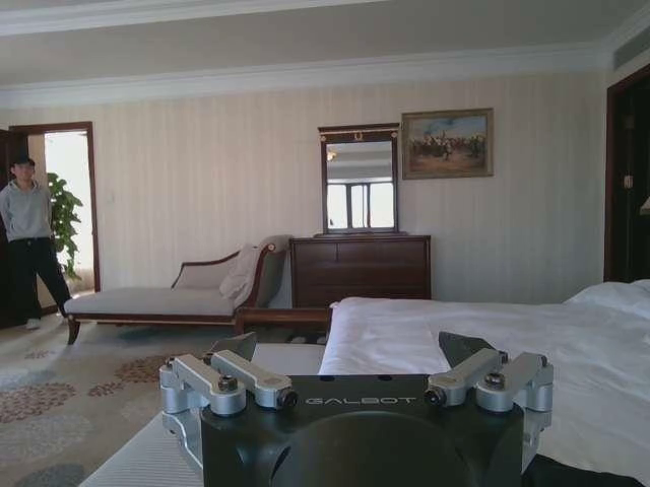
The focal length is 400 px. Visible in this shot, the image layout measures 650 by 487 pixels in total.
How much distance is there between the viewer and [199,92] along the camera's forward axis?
388.7 centimetres

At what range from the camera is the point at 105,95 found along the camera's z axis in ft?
13.147

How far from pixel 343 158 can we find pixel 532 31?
1.829 metres

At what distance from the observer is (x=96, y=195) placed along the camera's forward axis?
4.085 m

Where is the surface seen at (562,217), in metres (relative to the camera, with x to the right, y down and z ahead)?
(2.099, -0.276, 3.539)

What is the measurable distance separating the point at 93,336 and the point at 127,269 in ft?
2.466

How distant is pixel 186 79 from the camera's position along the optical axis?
12.762 feet

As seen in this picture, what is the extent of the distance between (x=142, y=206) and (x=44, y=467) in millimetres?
2815

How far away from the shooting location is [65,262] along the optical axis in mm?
4358

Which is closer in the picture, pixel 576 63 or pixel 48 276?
pixel 576 63

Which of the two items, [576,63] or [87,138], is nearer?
[576,63]

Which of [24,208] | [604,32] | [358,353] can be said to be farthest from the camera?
[24,208]

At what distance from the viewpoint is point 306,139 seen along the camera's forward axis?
12.427 ft

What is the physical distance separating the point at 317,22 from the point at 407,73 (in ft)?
3.451

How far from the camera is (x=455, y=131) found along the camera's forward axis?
3.601m

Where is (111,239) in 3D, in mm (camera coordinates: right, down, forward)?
(-2216, -88, 4093)

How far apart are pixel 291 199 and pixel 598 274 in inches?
112.40

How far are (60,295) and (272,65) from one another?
10.397 feet

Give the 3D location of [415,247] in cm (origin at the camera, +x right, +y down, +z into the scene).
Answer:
(72.4, -1.2, 324.4)

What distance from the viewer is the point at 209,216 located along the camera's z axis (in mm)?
3946

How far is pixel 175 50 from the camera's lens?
3.347m

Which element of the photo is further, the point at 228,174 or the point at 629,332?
the point at 228,174

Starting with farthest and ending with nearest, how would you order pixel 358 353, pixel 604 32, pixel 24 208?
1. pixel 24 208
2. pixel 604 32
3. pixel 358 353
